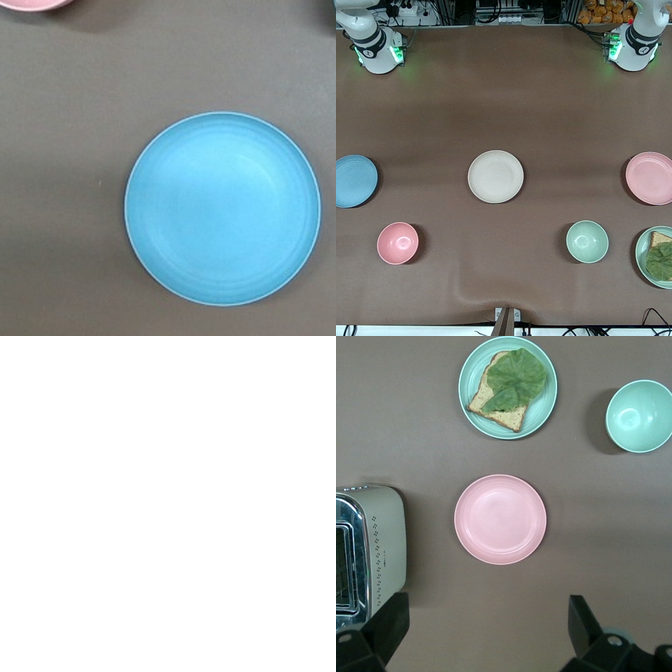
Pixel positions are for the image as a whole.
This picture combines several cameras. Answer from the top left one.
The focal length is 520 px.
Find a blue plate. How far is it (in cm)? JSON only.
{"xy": [223, 208], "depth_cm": 54.2}
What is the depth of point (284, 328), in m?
0.570
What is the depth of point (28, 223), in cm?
55.5
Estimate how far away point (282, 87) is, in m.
0.525
